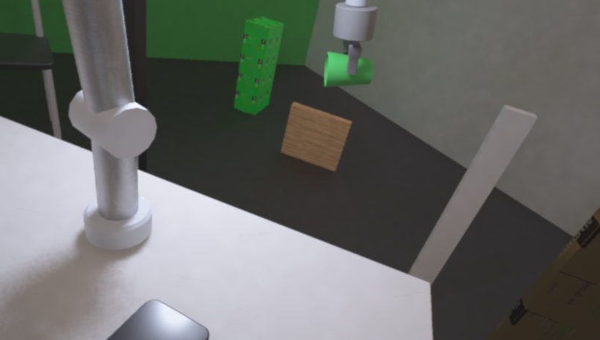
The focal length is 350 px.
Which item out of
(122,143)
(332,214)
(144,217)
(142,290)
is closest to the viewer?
(122,143)

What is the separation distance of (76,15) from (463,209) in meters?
1.22

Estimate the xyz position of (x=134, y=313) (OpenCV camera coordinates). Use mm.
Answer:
(-163, 142, 343)

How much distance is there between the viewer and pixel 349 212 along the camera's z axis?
6.144ft

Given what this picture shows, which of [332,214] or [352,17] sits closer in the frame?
[352,17]

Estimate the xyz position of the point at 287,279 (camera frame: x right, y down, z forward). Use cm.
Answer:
(-1.5, 13.7, 43.2)

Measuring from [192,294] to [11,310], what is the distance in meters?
0.16

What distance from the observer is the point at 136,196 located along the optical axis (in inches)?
16.06

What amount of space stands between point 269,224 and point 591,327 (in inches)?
45.86

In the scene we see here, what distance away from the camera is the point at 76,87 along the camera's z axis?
2368 mm

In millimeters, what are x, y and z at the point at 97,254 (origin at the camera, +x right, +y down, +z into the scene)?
(-233, 98, 400)

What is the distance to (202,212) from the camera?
499 millimetres

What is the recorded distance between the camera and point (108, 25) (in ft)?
0.95

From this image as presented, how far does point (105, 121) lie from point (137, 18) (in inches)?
41.25

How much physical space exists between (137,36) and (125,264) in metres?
1.07

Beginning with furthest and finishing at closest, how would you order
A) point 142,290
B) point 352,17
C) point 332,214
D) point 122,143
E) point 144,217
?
point 332,214, point 352,17, point 144,217, point 142,290, point 122,143

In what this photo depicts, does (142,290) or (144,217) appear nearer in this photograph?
(142,290)

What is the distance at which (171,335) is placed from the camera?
1.090ft

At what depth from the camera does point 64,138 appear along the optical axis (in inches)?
72.86

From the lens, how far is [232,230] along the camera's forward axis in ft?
1.58

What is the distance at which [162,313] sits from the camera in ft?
1.15

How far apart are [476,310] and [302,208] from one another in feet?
3.00

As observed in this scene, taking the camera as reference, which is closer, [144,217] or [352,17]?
[144,217]
